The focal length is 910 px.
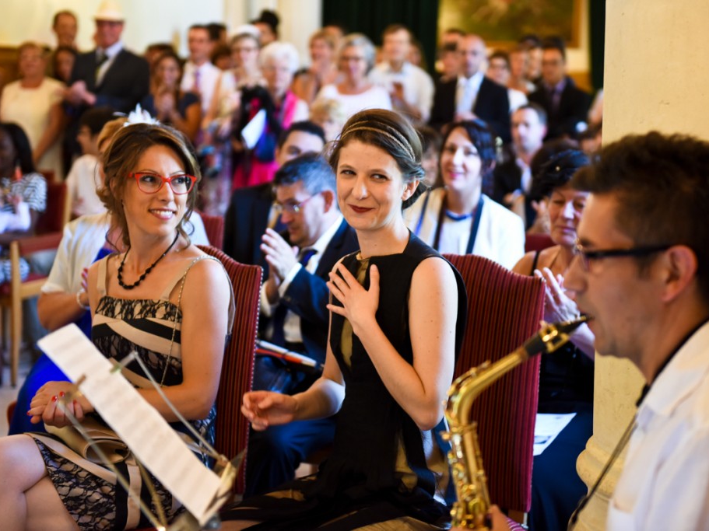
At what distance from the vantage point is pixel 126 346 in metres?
2.32

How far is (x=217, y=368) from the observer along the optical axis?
2264 millimetres

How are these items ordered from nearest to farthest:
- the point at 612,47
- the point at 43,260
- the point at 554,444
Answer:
1. the point at 612,47
2. the point at 554,444
3. the point at 43,260

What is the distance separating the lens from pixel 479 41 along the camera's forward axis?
7381mm

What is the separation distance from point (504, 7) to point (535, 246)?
9516 mm

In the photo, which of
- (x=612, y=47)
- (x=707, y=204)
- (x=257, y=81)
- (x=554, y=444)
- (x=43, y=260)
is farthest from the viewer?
(x=257, y=81)

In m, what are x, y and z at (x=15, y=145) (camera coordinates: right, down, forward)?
(-2.17, -0.77, 5.85)

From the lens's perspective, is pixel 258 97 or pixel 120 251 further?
pixel 258 97

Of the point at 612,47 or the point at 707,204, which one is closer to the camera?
the point at 707,204

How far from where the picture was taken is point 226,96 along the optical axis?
285 inches

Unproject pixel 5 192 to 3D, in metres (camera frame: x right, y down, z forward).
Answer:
(-2.07, -0.43, 5.42)

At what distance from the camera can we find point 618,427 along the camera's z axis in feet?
6.53

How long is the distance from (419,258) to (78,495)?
95cm

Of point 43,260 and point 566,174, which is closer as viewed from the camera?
point 566,174

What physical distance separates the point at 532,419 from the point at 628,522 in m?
1.07

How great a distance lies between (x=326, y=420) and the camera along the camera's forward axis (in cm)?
304

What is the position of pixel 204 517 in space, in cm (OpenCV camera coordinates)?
(-21, 36, 128)

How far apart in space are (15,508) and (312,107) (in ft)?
13.3

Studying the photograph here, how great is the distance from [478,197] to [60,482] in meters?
2.33

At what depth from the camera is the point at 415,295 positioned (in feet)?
6.44

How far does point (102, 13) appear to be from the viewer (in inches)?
321

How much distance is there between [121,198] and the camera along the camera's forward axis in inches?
99.1

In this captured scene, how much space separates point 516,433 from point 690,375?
1.13 meters
